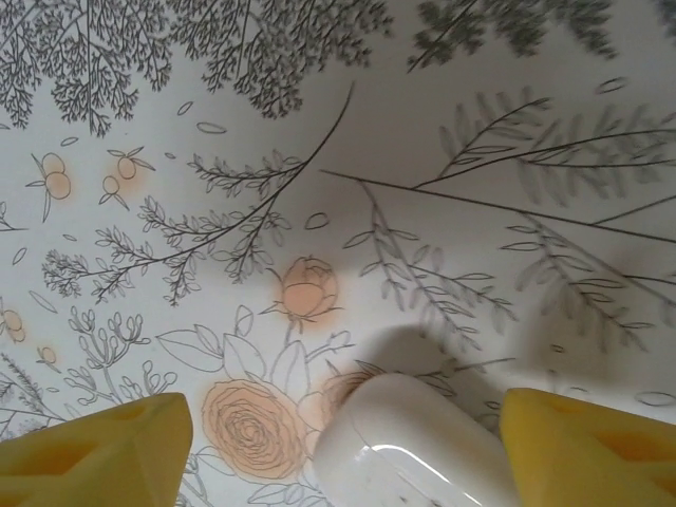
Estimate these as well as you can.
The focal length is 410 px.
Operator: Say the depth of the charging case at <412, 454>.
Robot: Its depth is about 9.7 centimeters.
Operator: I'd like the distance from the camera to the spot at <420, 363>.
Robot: Close to 11.1 centimeters.
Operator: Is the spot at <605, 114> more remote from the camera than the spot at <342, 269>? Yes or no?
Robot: No.
